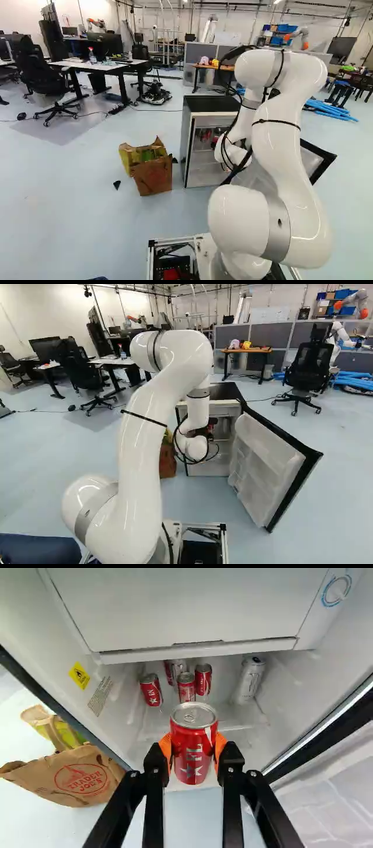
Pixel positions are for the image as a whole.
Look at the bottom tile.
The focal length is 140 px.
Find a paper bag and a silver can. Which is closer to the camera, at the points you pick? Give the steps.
Paper bag: pixel (82, 775), depth ~ 53.9 cm
Silver can: pixel (250, 679), depth ~ 41.1 cm
Depths: 41.1 < 53.9
Closer: silver can
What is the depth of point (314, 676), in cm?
25.8
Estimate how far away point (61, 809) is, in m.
0.629
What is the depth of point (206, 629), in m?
0.201
